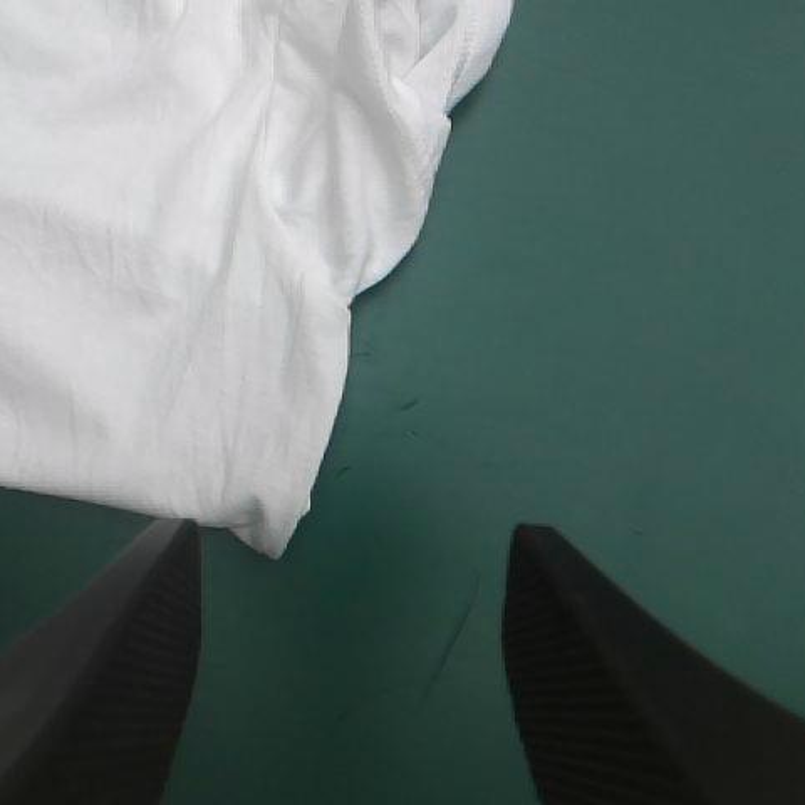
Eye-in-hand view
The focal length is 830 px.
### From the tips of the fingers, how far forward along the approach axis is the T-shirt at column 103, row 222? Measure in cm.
I'd say 17.6 cm.

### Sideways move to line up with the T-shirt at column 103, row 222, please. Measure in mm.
Approximately 84 mm to the left.

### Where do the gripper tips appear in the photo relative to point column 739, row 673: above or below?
In the photo, the gripper tips are above point column 739, row 673.

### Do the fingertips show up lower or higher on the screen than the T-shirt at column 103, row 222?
In the image, the fingertips appear lower than the T-shirt at column 103, row 222.

